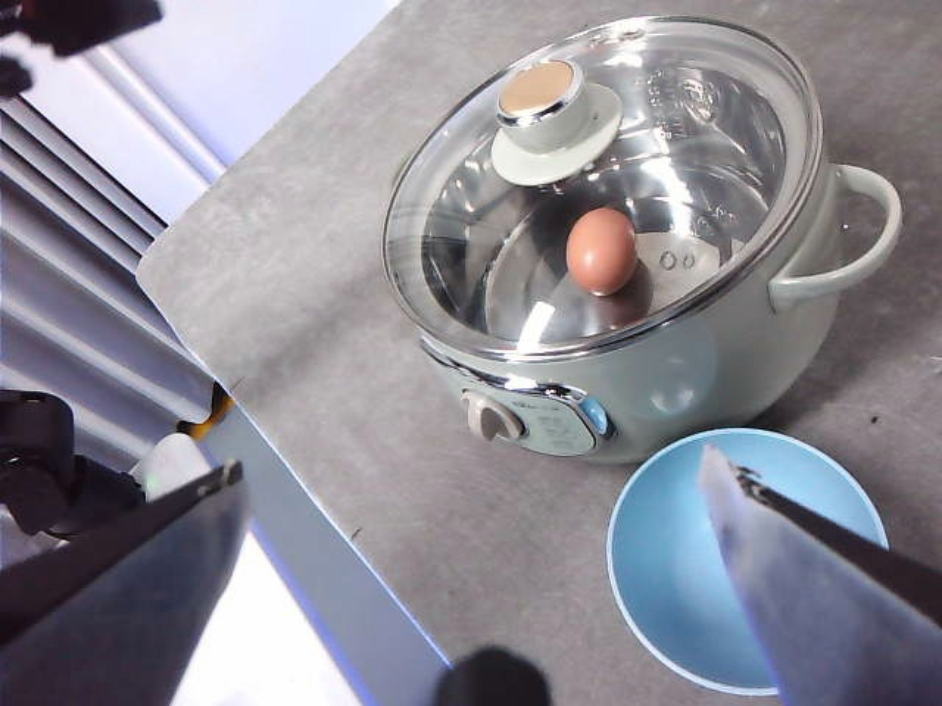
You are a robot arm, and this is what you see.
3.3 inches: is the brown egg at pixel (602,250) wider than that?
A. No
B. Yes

A. No

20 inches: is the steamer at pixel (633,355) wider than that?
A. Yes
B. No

B. No

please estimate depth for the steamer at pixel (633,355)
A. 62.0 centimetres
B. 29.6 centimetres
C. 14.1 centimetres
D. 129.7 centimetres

B. 29.6 centimetres

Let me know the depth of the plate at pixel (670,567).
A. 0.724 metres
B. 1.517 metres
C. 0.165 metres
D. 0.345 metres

D. 0.345 metres

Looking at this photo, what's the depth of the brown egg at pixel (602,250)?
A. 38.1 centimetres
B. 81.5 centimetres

A. 38.1 centimetres

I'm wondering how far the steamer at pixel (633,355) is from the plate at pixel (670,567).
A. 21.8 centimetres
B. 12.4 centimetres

B. 12.4 centimetres

